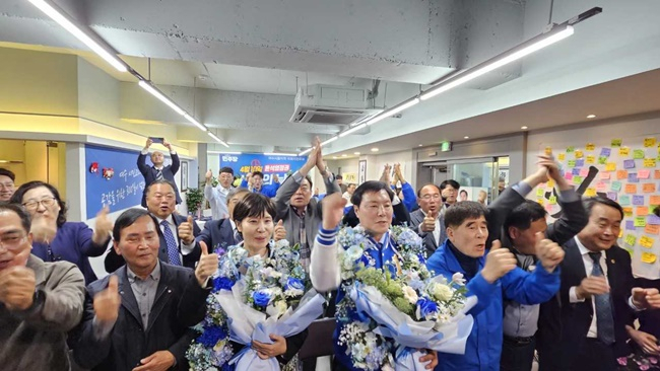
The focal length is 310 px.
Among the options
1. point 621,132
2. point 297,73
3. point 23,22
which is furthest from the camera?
point 297,73

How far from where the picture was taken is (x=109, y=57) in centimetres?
278

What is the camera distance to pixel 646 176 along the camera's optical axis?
3.44m

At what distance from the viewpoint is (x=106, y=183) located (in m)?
5.62

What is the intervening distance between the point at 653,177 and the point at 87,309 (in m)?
5.04

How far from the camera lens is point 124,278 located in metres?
1.43

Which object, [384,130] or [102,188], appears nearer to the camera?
[102,188]

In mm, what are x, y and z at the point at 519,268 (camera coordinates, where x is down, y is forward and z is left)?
(450, 1678, -1030)

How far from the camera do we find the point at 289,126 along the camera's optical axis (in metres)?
7.82

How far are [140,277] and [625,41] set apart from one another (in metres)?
3.74

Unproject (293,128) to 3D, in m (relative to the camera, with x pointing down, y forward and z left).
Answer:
(-1.47, 7.93, 0.93)

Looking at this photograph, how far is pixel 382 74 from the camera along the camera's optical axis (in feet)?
11.8

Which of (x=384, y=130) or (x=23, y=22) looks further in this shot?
(x=384, y=130)

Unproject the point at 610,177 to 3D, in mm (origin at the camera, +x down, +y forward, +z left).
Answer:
(-94, 3807, -3465)

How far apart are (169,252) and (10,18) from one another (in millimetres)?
2298

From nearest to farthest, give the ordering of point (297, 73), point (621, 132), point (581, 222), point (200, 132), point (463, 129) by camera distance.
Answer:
point (581, 222) → point (621, 132) → point (463, 129) → point (297, 73) → point (200, 132)

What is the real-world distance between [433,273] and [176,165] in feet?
13.6

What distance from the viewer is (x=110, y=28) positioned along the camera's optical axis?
2.65 meters

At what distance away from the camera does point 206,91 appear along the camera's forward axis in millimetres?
7316

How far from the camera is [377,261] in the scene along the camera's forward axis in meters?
1.61

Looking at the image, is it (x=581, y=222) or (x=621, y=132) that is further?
(x=621, y=132)

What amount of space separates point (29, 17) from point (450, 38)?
382 cm

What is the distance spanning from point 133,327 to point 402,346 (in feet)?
3.93
